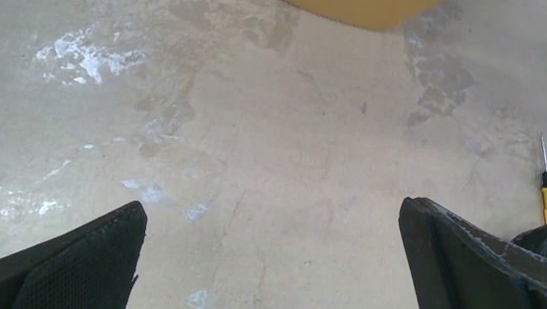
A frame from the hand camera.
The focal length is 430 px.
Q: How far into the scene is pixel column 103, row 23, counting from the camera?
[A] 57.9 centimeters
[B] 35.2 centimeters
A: B
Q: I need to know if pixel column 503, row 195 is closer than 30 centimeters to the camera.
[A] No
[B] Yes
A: A
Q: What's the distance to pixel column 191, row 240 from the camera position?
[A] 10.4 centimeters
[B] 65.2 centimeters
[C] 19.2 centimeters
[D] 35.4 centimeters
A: D
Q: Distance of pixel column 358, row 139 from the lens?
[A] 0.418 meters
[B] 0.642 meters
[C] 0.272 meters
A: A
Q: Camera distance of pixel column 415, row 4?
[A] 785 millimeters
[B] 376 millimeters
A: B
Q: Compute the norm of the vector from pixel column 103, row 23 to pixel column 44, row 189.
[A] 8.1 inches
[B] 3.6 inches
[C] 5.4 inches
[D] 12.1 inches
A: C
